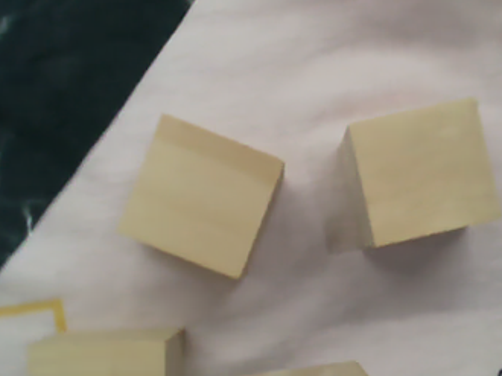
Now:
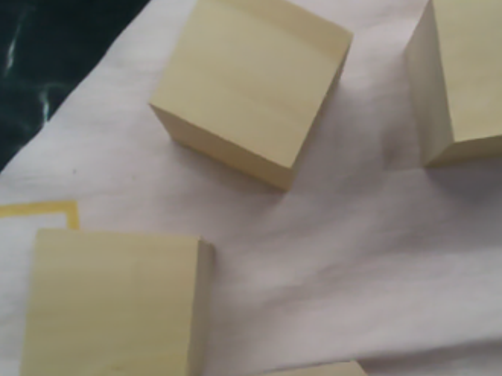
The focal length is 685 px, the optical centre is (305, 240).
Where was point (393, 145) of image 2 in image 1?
[333, 231]
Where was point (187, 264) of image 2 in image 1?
[157, 365]
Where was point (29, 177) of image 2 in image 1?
[19, 283]
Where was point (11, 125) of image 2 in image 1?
out of view
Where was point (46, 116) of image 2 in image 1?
[29, 228]
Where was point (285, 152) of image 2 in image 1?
[235, 263]
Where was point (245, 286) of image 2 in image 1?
[213, 363]
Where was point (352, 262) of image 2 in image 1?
[304, 336]
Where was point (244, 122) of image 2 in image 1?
[197, 242]
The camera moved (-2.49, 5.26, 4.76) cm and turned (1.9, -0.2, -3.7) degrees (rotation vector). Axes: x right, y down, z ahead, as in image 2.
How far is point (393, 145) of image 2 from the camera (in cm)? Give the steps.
Match in image 1: (333, 231)
Lens distortion: small
With the camera's turn undone = (333, 231) rotated by (-1.9, 0.2, 3.7) degrees = (335, 256)
Shift in y = 256 − 145 = 111 px
Pixels from centre = 256 − 240 = 16 px
Depth = (focal length × move down − pixels from centre × move ahead) ÷ shift = (685 × 5.26 − 16 × 4.76) ÷ 111 = (3603.1 − 76.16) ÷ 111 = 3526.94 ÷ 111 = 31.8 cm
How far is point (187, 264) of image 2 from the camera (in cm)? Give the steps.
Match in image 1: (157, 365)
Lens distortion: small
With the camera's turn undone = (157, 365) rotated by (-1.9, 0.2, 3.7) degrees = (150, 379)
Shift in y = 379 − 264 = 115 px
Pixels from centre = 379 − 240 = 139 px
Depth = (focal length × move down − pixels from centre × move ahead) ÷ shift = (685 × 5.26 − 139 × 4.76) ÷ 115 = (3603.1 − 661.64) ÷ 115 = 2941.46 ÷ 115 = 25.6 cm
